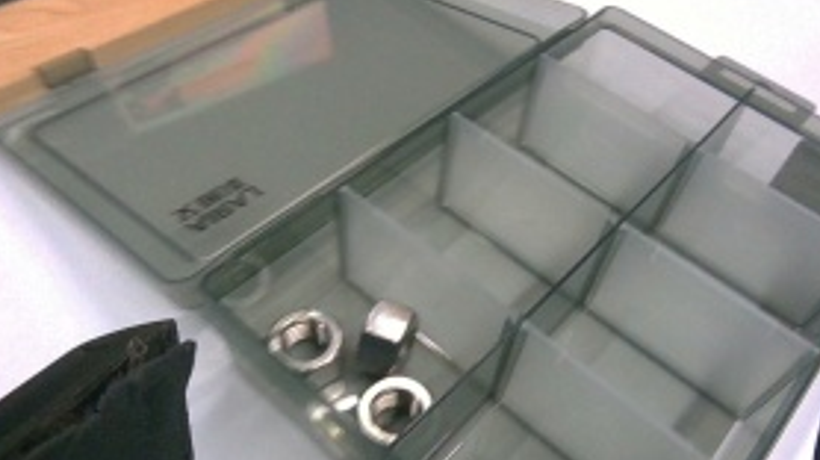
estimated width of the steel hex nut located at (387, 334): 1.4 cm
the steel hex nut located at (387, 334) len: 2.2 cm
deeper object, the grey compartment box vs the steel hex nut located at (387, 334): The grey compartment box
